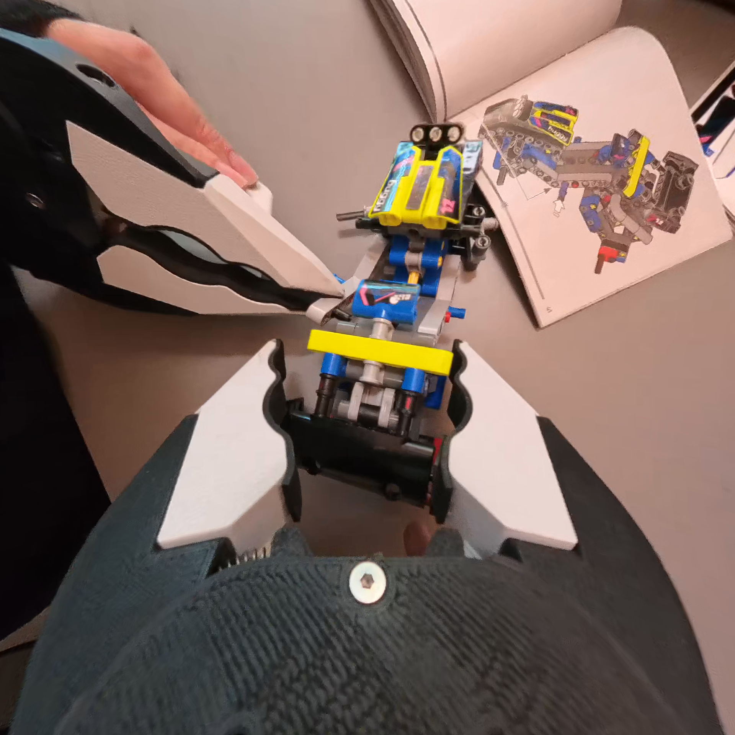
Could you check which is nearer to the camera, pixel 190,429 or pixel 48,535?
pixel 190,429

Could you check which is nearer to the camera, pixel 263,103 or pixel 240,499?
pixel 240,499

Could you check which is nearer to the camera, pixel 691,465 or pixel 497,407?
pixel 497,407

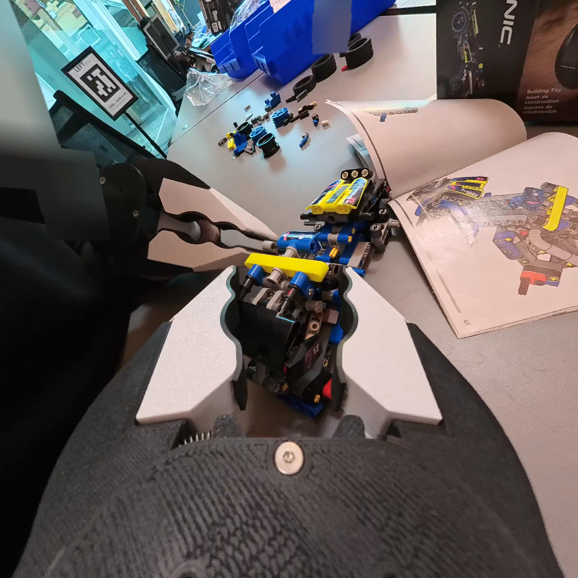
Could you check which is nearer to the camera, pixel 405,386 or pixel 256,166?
pixel 405,386

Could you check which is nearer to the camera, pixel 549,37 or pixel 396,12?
pixel 549,37

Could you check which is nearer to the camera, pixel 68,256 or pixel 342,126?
pixel 68,256

